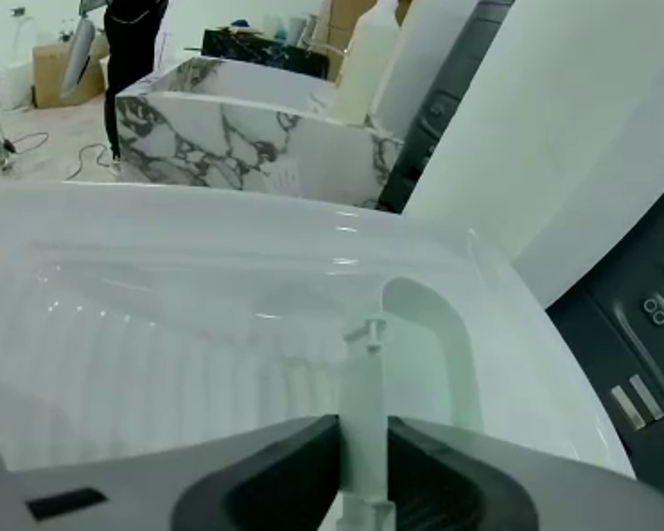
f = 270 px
Pixel (611, 246) or the white basin @ (151, 322), which one's closer? white basin @ (151, 322)
Please report the distance between the lens and the thin translucent white plastic strip @ (365, 379). Answer in millimetres. Leave out the unit. 105
Please identify which of pixel (501, 300) and pixel (332, 76) is nearest the camera. pixel (501, 300)
